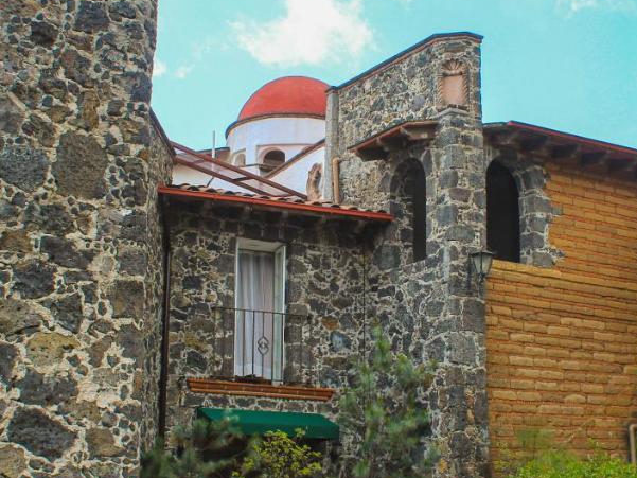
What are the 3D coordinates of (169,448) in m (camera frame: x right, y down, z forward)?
(-1.79, 2.52, 15.07)

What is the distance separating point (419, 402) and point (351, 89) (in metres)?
5.19

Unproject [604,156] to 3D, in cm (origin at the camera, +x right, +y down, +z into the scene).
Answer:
(400, -115, 1749)

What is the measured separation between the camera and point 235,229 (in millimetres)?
16537

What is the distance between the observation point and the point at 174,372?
15628 millimetres

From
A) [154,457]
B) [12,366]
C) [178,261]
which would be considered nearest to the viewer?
[12,366]

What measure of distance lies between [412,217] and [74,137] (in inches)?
346

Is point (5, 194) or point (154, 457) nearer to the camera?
point (5, 194)

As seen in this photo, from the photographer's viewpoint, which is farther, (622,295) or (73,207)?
(622,295)

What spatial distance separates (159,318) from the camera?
15.7 m

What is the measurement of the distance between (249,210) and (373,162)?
2.30 meters

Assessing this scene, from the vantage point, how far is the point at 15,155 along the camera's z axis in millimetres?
8831

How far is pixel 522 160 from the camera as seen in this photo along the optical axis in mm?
17247

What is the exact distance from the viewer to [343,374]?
664 inches

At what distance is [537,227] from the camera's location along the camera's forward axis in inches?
675

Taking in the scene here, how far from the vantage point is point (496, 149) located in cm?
1700

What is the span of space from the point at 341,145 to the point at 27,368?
35.5 feet

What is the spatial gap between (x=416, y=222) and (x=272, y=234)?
2043 mm

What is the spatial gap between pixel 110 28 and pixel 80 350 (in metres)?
2.41

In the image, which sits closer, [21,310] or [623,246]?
[21,310]

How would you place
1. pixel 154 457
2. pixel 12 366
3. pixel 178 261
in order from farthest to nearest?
pixel 178 261, pixel 154 457, pixel 12 366

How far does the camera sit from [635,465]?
1506cm

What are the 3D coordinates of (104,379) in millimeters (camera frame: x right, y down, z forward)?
(-1496, 986, 8799)
